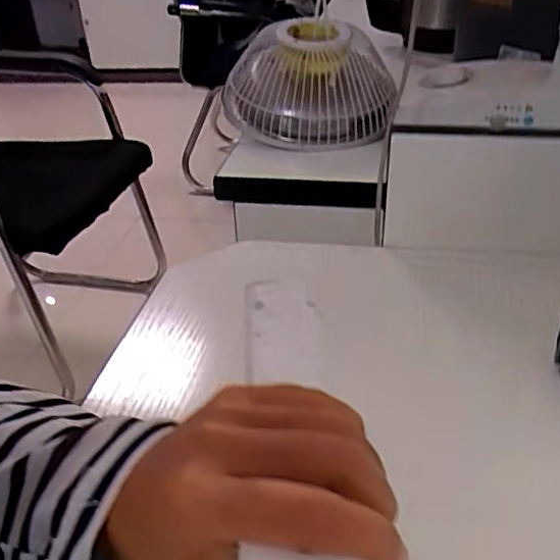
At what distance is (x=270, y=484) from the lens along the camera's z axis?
7.24 inches

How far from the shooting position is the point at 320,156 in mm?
663

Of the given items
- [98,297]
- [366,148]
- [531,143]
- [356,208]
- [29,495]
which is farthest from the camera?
[98,297]

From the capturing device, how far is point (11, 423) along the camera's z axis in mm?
278

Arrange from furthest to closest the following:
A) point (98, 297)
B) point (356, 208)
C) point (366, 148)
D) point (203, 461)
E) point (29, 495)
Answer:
point (98, 297), point (366, 148), point (356, 208), point (29, 495), point (203, 461)

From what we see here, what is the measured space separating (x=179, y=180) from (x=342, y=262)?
2.29 m

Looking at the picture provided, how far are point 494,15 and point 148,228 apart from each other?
4.582 ft

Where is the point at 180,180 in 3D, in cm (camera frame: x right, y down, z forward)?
(-41.9, -41.8, 269.5)

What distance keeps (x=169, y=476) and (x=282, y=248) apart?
0.33 m

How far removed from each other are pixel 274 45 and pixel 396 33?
431 mm

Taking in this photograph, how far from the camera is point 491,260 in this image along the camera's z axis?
47.4 centimetres

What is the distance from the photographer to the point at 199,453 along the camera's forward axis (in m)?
0.20

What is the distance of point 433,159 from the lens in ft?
1.57

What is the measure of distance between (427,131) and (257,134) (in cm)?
27.4

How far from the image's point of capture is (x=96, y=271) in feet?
6.73

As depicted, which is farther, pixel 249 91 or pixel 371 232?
pixel 249 91

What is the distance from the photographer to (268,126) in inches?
26.37

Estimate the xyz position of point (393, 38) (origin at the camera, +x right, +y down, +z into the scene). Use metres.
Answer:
(0.184, -0.393, 1.055)

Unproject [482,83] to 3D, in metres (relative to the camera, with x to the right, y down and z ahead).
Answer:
(0.198, -0.192, 0.631)

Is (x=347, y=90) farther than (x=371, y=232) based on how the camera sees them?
Yes

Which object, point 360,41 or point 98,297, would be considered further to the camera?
point 98,297

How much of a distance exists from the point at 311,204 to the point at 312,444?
1.434 feet

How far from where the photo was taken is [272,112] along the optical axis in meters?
0.66
